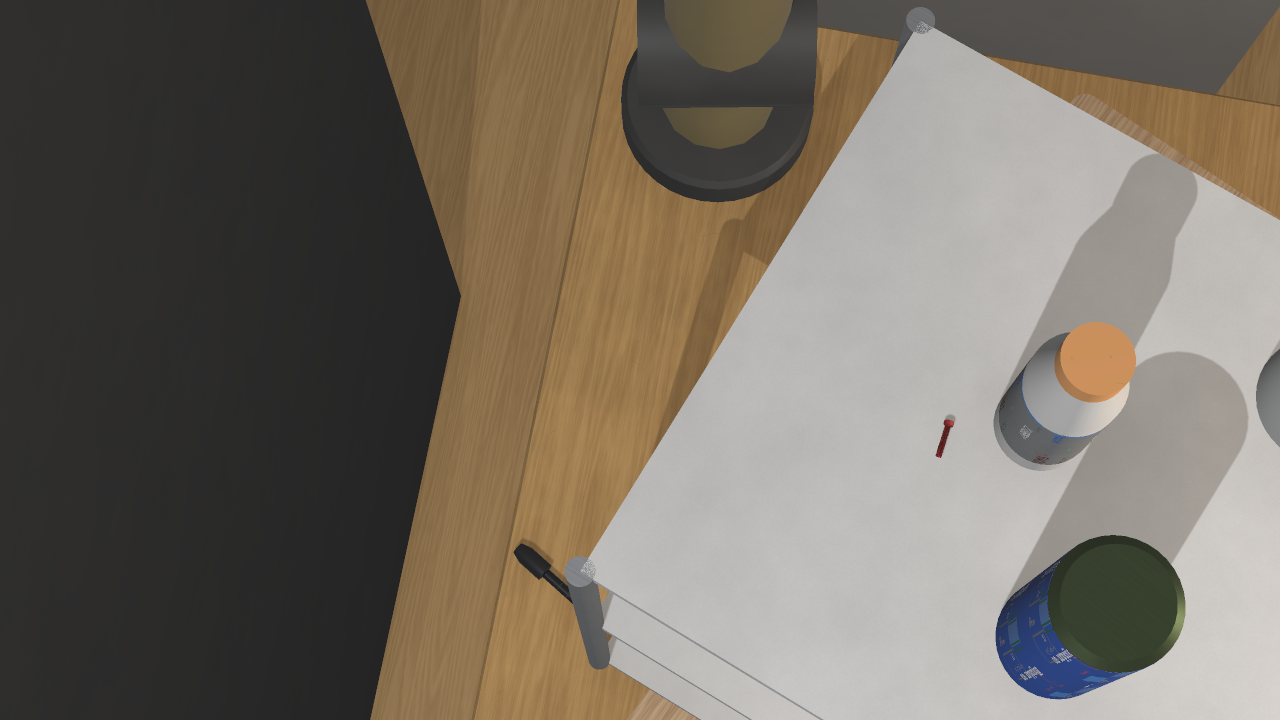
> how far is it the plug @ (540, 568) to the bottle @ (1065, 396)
1.8 feet
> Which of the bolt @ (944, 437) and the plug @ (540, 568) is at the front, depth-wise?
The bolt
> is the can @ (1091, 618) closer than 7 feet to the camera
Yes
